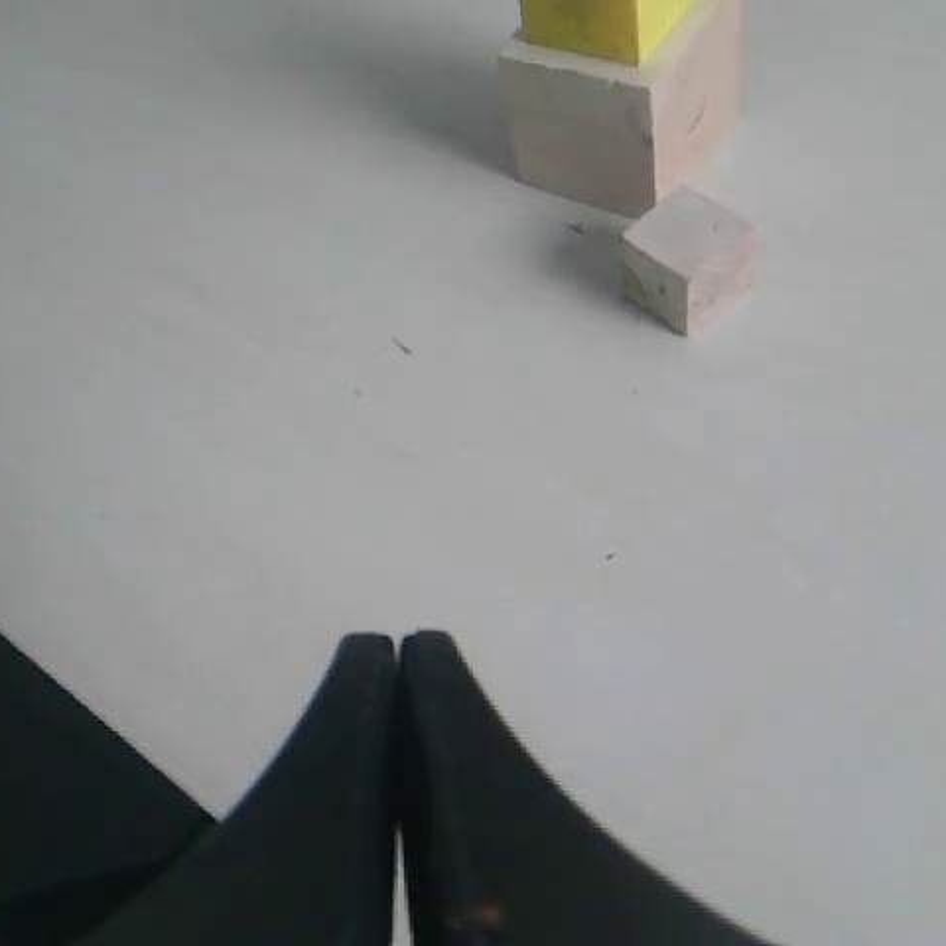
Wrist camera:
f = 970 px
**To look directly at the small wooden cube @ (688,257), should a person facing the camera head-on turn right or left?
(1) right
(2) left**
2

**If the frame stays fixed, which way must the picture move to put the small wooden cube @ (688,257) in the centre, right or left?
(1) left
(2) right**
1

